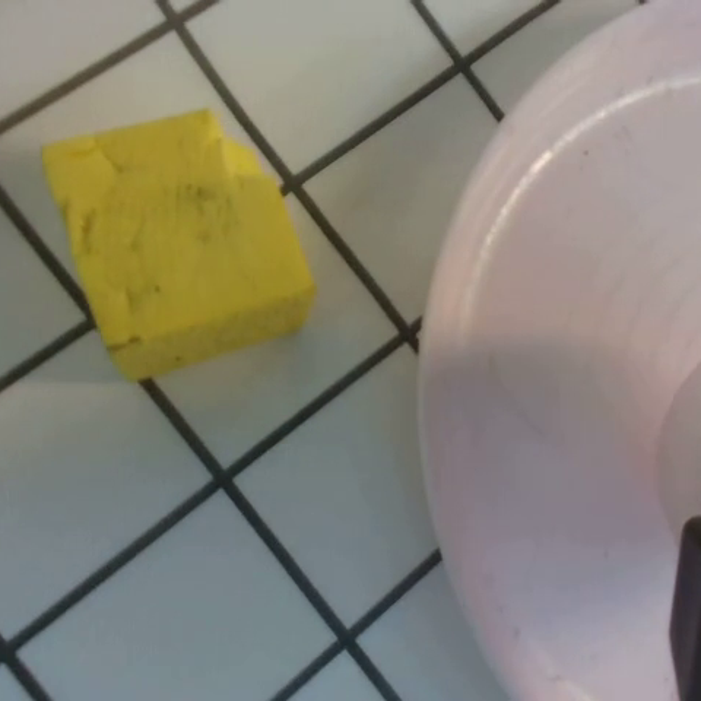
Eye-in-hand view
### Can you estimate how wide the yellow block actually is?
roughly 3.6 cm

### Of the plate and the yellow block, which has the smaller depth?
the yellow block

